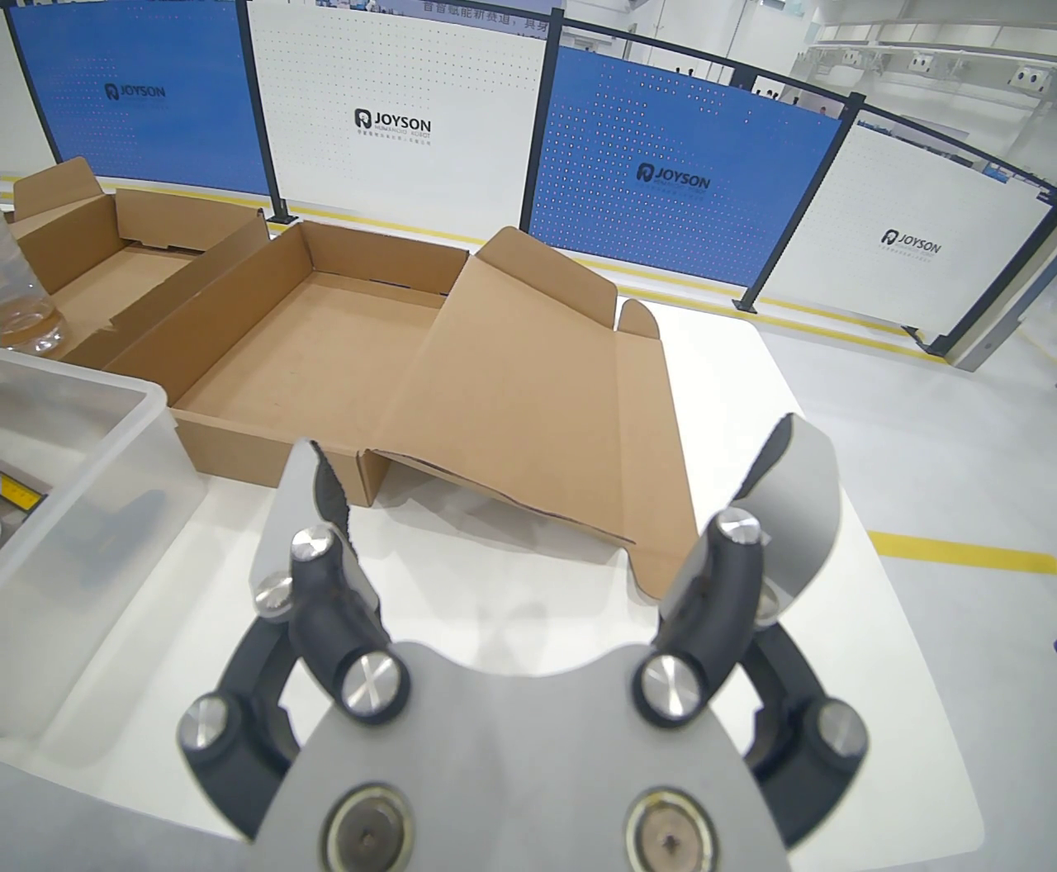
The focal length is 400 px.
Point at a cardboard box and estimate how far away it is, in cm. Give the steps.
Pixel: (508, 389)
Edges: (186, 302), (678, 438)
Size in pixels = √((678 − 186)² + (438 − 302)²) = 510 px
Physical size ≈ 48.1 cm
Depth = focal length × physical size ÷ size in pixels = 400 × 48.1 ÷ 510 = 37.7 cm
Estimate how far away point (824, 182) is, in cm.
198.9
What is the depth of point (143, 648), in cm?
21.6
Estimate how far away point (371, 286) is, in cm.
50.6
